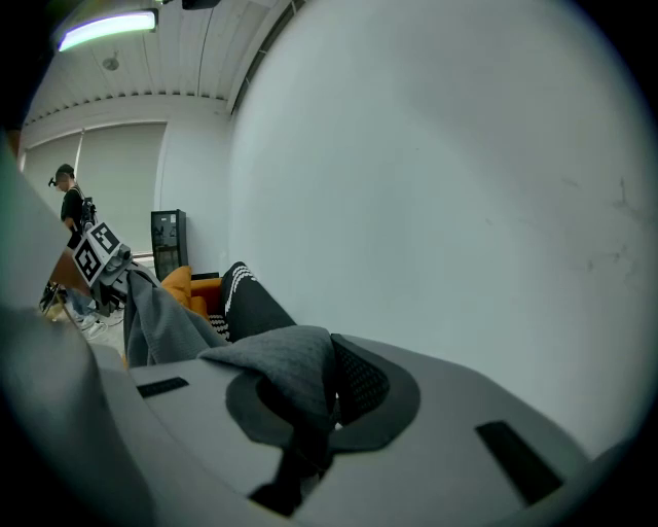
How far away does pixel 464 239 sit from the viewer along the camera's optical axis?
0.13 metres

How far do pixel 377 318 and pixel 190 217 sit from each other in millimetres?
2674

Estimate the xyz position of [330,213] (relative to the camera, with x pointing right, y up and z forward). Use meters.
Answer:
(0.001, 0.091, 0.285)

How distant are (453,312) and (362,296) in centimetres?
12.7

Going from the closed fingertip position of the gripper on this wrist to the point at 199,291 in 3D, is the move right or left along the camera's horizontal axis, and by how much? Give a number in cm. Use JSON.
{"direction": "left", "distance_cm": 71.6}

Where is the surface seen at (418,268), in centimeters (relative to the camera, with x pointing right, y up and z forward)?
(10.5, -0.7, 17.0)

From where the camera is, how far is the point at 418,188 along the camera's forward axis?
0.556 feet

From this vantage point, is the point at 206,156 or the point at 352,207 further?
the point at 206,156

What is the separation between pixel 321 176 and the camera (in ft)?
1.02

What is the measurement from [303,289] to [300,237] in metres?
0.12

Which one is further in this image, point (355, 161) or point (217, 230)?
point (217, 230)

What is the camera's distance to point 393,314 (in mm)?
195

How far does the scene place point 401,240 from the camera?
0.19 metres

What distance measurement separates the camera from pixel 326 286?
295mm

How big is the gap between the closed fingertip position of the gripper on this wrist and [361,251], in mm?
155

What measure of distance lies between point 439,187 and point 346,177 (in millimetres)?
159

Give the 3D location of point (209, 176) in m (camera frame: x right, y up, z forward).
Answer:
(-1.763, 1.245, 1.755)

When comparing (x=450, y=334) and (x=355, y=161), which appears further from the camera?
(x=355, y=161)

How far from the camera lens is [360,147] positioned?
0.23m

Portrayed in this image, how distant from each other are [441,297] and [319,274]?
21.9 cm

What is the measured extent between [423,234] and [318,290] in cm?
22.1

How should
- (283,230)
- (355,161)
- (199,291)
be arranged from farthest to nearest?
(199,291) > (283,230) > (355,161)

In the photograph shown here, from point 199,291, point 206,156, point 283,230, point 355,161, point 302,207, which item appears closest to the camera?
point 355,161

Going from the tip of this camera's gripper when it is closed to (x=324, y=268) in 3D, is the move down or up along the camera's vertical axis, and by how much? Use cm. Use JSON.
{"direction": "up", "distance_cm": 4.1}

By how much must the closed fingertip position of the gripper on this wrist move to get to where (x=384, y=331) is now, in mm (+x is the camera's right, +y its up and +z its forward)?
(84, -47, 99)

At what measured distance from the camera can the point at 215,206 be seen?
6.248ft

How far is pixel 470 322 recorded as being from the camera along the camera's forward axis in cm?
12.5
